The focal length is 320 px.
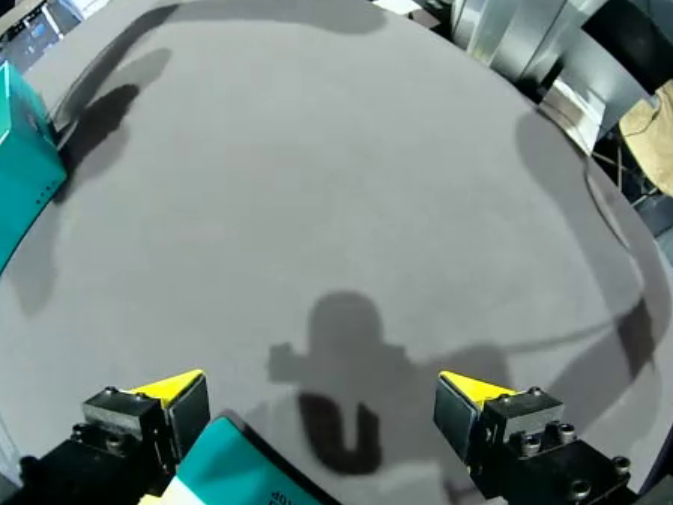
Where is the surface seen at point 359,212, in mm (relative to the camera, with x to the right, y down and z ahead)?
(25, -43, 338)

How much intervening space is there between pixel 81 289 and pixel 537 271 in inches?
21.83

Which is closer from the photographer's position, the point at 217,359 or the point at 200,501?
the point at 200,501

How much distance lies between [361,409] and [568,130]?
2.928ft

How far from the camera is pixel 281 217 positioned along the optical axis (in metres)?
0.333

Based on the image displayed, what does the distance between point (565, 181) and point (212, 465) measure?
0.529m

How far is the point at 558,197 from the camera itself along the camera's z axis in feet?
1.172

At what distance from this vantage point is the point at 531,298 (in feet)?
1.035

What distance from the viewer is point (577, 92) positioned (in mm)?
731

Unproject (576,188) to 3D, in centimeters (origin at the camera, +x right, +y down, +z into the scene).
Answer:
(35.2, -9.8, 36.5)

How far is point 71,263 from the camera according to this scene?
306 mm

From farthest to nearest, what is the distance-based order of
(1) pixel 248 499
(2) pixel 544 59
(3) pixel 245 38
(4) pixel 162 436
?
(2) pixel 544 59 > (3) pixel 245 38 > (1) pixel 248 499 > (4) pixel 162 436

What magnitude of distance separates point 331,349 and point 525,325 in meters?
0.218

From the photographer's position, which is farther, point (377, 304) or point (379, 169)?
point (379, 169)

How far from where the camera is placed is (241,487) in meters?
0.176

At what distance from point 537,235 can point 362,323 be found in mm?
244

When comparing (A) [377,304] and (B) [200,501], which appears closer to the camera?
(B) [200,501]

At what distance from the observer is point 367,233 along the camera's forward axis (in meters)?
0.331

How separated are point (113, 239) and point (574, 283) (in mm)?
578

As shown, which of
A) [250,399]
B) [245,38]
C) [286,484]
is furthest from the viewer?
[245,38]

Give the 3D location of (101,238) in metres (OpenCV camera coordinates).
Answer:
(-0.293, -0.021, 0.318)

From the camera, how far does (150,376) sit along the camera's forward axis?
0.276 m

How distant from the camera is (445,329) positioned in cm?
30.3
